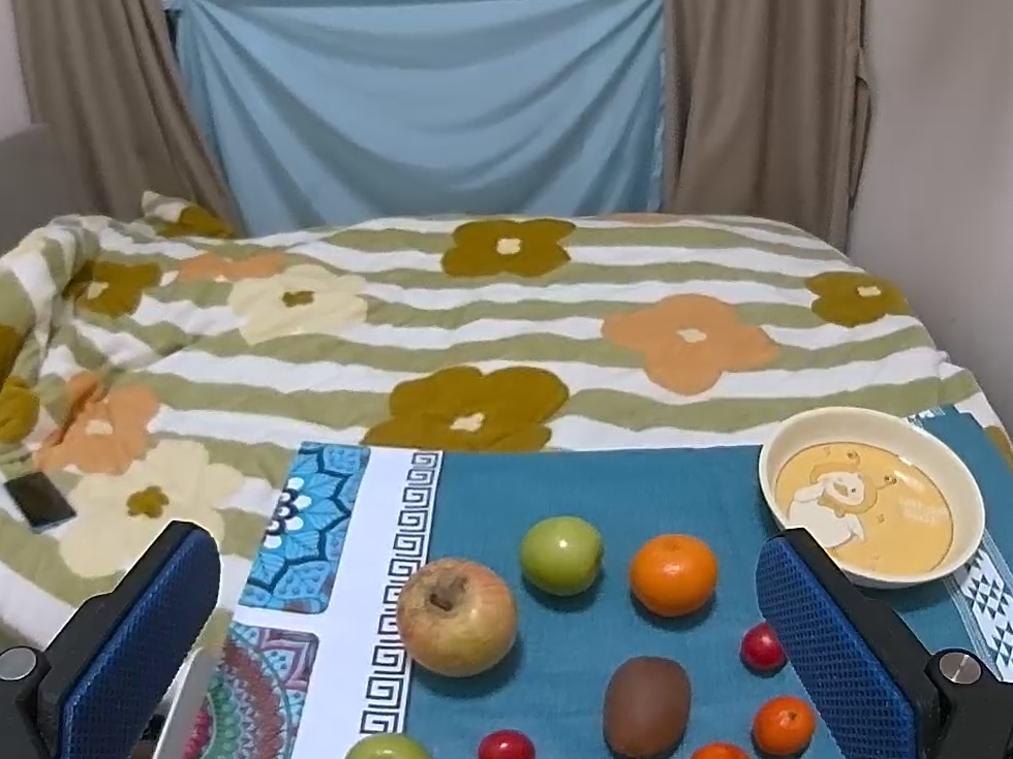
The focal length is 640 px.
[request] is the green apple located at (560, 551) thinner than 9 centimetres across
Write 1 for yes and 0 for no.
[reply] 1
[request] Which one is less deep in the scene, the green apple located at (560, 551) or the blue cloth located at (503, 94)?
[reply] Of the green apple located at (560, 551) and the blue cloth located at (503, 94), the one in front from the camera's view is the green apple.
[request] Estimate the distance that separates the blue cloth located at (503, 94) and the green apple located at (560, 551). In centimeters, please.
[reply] As the crow flies, the blue cloth located at (503, 94) to the green apple located at (560, 551) is 144.2 centimetres.
